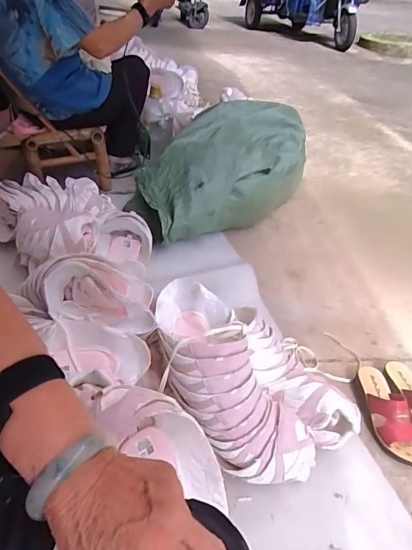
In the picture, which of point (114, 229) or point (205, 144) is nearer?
point (114, 229)

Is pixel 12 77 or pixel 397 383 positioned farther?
pixel 12 77

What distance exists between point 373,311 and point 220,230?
0.547m

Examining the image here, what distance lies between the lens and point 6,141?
189.5cm

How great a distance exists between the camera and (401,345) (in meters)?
1.094

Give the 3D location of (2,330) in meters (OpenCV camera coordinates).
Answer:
(-0.147, 0.040, 0.286)

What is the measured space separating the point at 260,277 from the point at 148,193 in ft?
1.501

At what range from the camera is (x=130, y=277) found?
31.69 inches

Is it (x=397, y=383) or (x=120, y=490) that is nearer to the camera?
(x=120, y=490)

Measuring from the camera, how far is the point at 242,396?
2.257 ft

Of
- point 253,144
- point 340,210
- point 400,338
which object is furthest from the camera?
point 340,210

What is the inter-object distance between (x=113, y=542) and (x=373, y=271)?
121.7 cm

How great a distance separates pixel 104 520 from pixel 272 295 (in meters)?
1.108

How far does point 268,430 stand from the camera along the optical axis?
2.313ft

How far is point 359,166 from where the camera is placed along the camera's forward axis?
2038 millimetres

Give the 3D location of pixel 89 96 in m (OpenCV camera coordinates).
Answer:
(-0.401, -0.614, 1.368)

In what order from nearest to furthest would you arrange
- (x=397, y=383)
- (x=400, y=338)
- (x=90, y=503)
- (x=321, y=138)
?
(x=90, y=503) < (x=397, y=383) < (x=400, y=338) < (x=321, y=138)

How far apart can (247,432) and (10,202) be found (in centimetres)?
87.4

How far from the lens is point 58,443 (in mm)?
256

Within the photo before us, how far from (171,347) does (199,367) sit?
0.062 metres

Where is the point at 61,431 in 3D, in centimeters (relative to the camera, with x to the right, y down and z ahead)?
(-9.4, 10.2, 26.1)

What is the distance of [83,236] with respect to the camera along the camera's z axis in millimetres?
1051

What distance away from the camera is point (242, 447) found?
2.311 ft
